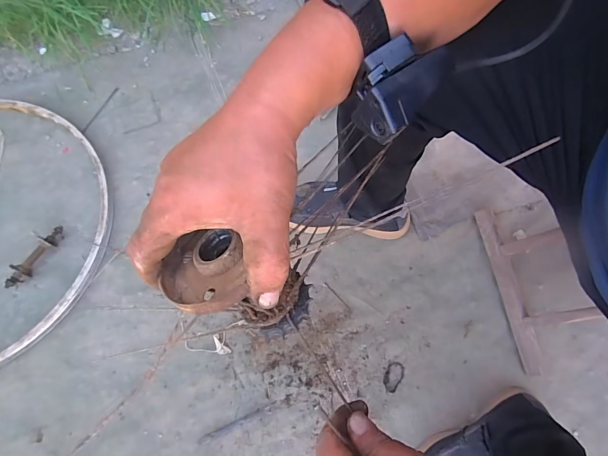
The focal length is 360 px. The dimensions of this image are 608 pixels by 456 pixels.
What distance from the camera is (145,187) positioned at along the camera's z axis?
30.24 inches

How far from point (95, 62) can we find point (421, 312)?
941 mm

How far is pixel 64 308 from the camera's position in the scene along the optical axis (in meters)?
0.657

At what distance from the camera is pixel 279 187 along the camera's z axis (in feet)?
0.675

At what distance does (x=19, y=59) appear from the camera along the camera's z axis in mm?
881

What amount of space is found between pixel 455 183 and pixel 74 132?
821mm

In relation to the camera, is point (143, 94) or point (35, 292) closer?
point (35, 292)

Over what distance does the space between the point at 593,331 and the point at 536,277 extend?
13.2 centimetres

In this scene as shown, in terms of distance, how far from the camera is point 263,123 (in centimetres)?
20.4

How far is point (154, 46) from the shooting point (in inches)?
34.96

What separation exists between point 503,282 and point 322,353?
1.214 feet

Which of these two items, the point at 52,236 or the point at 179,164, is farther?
the point at 52,236

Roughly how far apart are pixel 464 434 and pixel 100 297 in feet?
2.207

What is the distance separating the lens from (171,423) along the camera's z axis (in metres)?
0.610

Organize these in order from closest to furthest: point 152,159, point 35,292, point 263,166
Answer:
point 263,166 → point 35,292 → point 152,159

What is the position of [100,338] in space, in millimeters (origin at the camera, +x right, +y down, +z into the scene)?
(-367, 199, 660)

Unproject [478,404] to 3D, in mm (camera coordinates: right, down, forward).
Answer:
(306, 309, 620)

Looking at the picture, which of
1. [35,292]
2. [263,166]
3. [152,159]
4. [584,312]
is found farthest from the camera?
[152,159]

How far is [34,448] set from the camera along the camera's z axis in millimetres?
594

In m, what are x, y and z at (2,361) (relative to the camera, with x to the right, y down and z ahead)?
(-0.514, 0.229, 0.628)

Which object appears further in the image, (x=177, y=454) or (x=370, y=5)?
(x=177, y=454)

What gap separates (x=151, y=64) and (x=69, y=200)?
376 millimetres

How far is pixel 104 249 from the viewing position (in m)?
0.701
